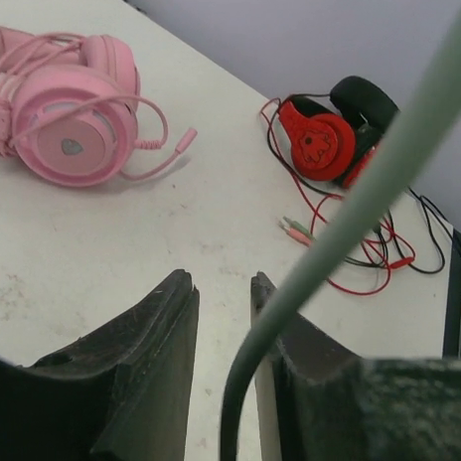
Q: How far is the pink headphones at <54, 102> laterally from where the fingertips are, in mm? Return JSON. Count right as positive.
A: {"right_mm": -139}
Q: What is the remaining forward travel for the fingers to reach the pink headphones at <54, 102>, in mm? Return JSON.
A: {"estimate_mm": 207}
